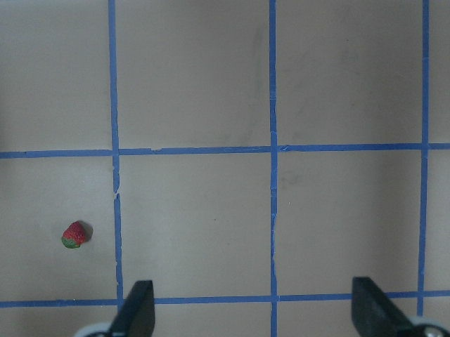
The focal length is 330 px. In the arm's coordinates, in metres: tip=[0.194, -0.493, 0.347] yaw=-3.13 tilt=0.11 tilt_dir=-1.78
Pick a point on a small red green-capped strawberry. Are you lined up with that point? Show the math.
Small red green-capped strawberry: pixel (74, 235)
Where the gripper would land: (231, 207)
Error right in the picture ≈ -0.234 m
Error up in the picture ≈ -0.033 m
Picture right, in the arm's axes = (cos(yaw), sin(yaw)) = (cos(-3.13), sin(-3.13)) = (-1.000, -0.012)
Picture up, in the arm's axes = (-sin(yaw), cos(yaw)) = (0.012, -1.000)
Move = error right * picture right + error up * picture up = -0.234 * (-1.000, -0.012) + (-0.033) * (0.012, -1.000) = (0.234, 0.036) m
Target = tip + move = (0.194, -0.493) + (0.234, 0.036) = (0.428, -0.457) m
Length of the move = sqrt(0.234^2 + 0.036^2) = 0.237 m
Lined up (within 0.02 m)? 0.237 >= 0.02, so no
